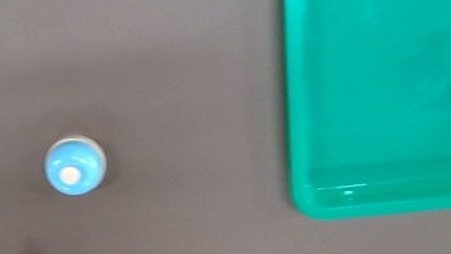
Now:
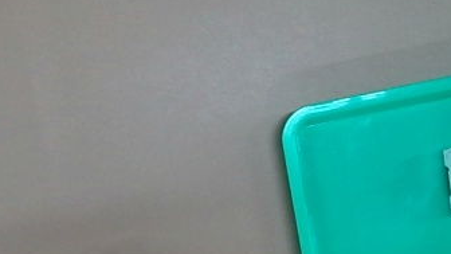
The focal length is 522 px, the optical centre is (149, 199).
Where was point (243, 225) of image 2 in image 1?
[227, 97]
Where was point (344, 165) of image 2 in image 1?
[355, 35]
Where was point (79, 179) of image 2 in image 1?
[38, 28]
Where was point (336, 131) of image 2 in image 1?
out of view
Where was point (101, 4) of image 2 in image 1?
out of view
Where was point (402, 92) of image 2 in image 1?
out of view
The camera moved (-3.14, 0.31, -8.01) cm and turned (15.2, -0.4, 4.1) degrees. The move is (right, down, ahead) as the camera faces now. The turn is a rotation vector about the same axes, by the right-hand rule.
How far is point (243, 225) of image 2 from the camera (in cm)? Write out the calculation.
In image 1: (227, 97)
Lens distortion: small
Corrected for the turn = (227, 97) rotated by (-15.2, 0.4, -4.1) degrees = (227, 231)
Disparity in x = 227 - 243 = -16 px
Pixels from centre = 227 - 149 = 78 px
Depth = (focal length * move right - pixels from centre * move ahead) / disparity = (522 * (-3.14) - 78 * (-8.01)) / (-16) = (-1639.08 - (-624.78)) / (-16) = -1014.3 / (-16) = 63.4 cm
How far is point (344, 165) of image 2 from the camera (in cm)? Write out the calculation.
In image 1: (355, 35)
Lens distortion: small
Corrected for the turn = (355, 35) rotated by (-15.2, 0.4, -4.1) degrees = (342, 165)
Disparity in x = 342 - 344 = -2 px, too small to triangulate
Depth ≈ 62.0 cm
